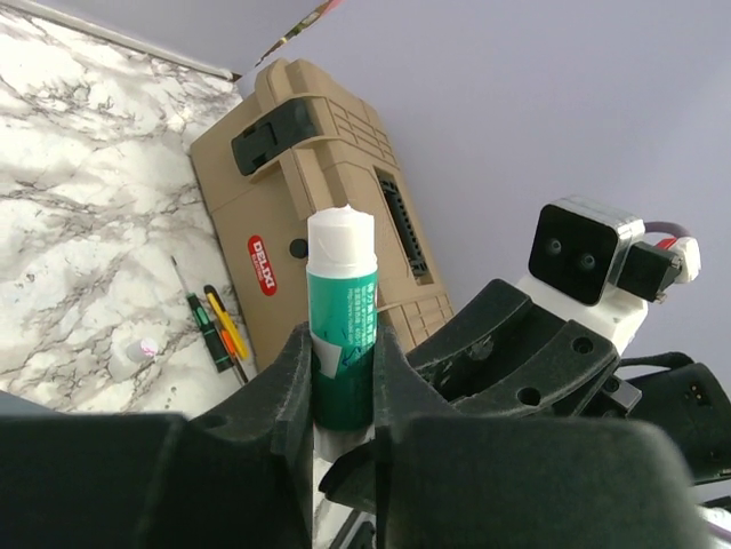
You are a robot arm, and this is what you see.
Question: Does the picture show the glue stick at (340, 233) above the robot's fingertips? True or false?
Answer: True.

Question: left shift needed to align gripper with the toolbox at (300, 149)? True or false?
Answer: True

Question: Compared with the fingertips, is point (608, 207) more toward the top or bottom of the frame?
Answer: Point (608, 207) is closer to the top edge than the fingertips.

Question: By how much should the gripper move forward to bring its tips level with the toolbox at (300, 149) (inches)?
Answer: Roughly 14.0 inches ahead of the tips.

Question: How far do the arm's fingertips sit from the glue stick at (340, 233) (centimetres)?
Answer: The fingertips are 4.8 centimetres from the glue stick at (340, 233).

